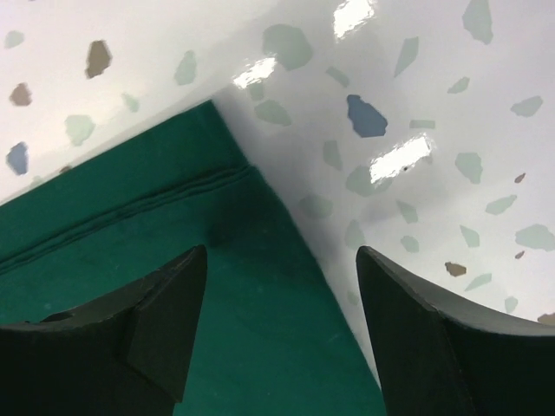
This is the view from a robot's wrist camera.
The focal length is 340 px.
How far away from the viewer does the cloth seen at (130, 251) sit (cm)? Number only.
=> 17.0
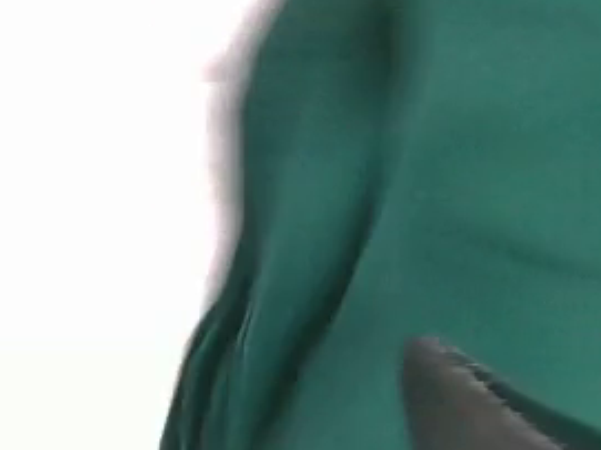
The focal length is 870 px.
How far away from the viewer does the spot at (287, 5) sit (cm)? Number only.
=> 24.3
